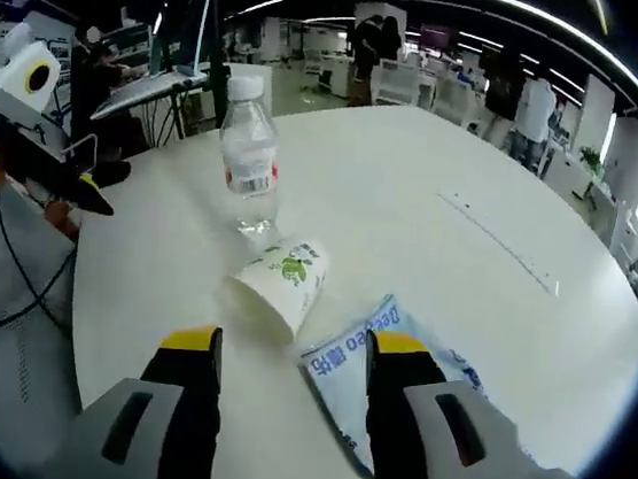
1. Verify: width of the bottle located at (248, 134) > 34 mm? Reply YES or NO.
YES
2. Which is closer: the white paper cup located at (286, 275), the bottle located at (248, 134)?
the white paper cup
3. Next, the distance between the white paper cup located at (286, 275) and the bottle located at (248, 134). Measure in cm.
about 13 cm
